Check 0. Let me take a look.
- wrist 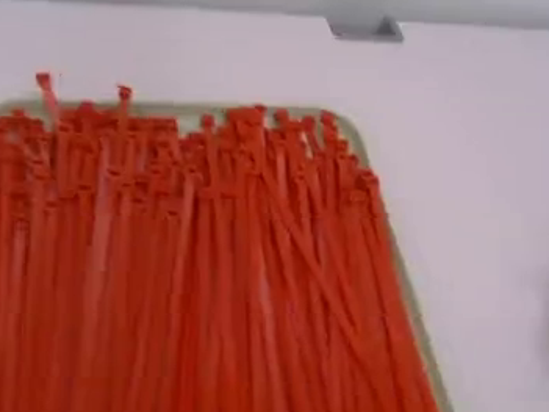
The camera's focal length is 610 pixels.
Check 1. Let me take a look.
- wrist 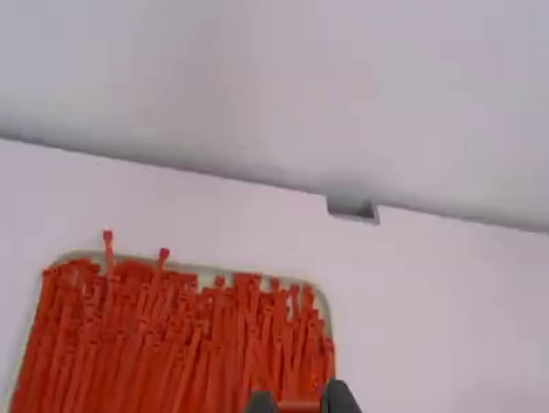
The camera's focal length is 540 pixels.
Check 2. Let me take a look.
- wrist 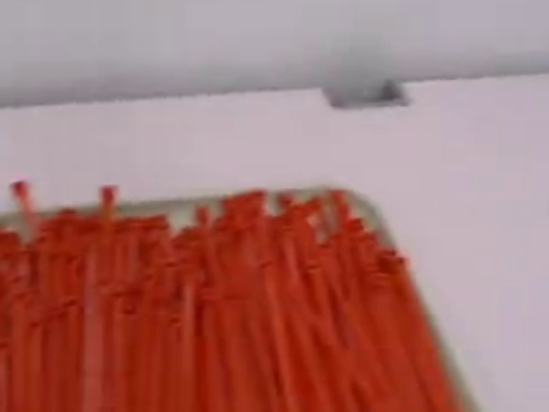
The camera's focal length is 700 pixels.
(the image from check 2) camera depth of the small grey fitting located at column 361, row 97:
0.590 m
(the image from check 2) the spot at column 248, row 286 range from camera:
0.383 m
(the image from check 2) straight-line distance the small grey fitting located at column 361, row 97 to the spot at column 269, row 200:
0.182 m
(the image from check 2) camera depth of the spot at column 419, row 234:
0.451 m
